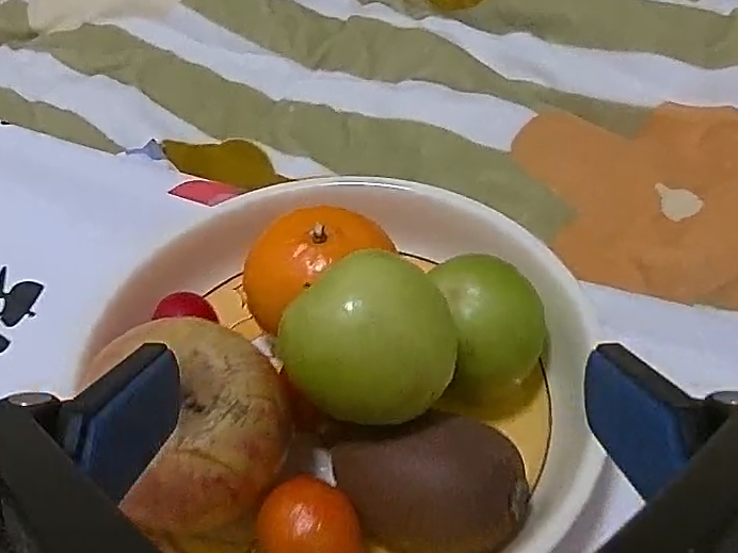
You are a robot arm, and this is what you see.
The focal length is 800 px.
Q: More than 3 cm wide: is that true of the green apple located at [366, 342]?
A: Yes
Q: How far is the bowl located at [431, 222] located from the green apple located at [366, 342]? Reply in plain English.
A: Straight-line distance, the bowl located at [431, 222] to the green apple located at [366, 342]: 11.1 cm.
Q: Which of these is closer to the viewer: the bowl located at [431, 222] or the green apple located at [366, 342]? Reply in plain English.
A: Of the bowl located at [431, 222] and the green apple located at [366, 342], the lower depth value goes to the green apple.
